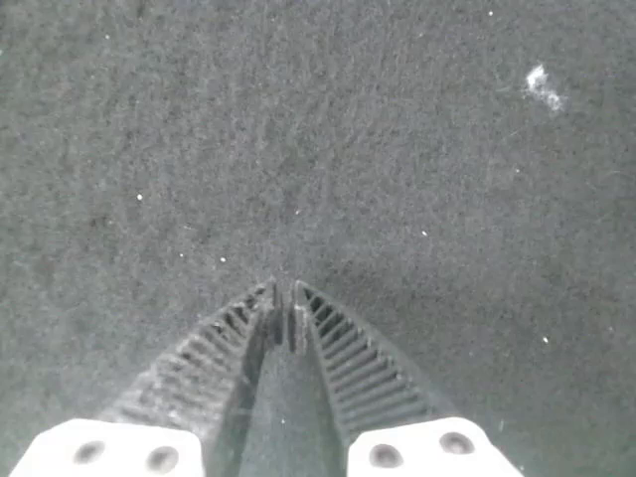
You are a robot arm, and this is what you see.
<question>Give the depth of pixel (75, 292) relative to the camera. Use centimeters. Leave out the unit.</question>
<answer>13.3</answer>
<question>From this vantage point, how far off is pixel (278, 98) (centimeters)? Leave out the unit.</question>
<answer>13.4</answer>
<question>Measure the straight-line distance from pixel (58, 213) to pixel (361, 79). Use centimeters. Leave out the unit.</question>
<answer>9.8</answer>
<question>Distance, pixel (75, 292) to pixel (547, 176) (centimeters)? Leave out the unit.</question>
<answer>14.1</answer>
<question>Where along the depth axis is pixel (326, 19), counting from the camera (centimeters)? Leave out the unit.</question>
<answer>13.9</answer>
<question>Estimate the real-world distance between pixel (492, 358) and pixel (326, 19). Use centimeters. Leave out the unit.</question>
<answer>11.1</answer>
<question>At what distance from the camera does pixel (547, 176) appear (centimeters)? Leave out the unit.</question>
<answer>13.0</answer>
